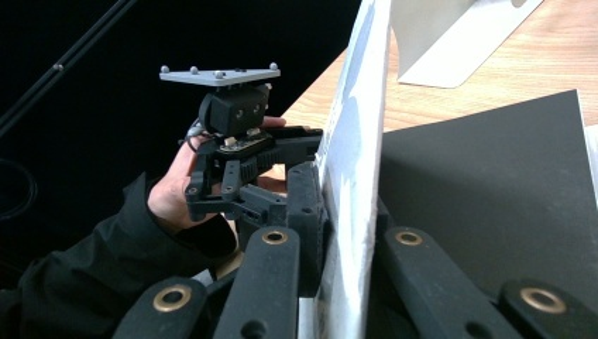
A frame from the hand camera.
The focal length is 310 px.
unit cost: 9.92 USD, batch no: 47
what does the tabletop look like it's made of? It looks like light brown wood or a wood-grain laminate.
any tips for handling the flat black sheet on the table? Pick it up gently by an edge and keep it flat so it doesn't crease or bend.
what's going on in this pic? Black gripper jaws in the foreground are around a thin, light-colored panel standing on edge, while a hand in a dark sleeve holds another black gripper device on the left, with a black sheet on a wood-look table to the right.
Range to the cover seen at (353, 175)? 8.5 cm
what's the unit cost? 9.92 USD
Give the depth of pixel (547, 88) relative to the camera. 20.8 cm
